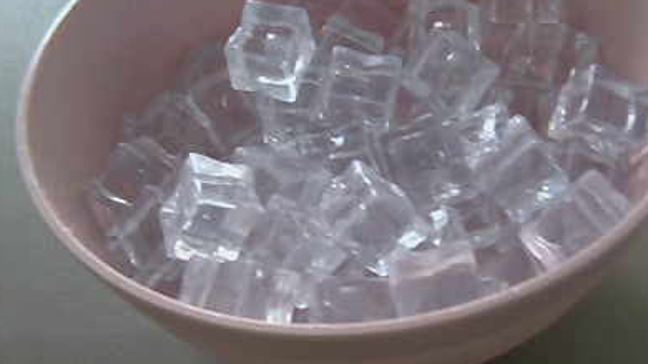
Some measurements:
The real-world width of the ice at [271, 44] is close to 2.8 cm.
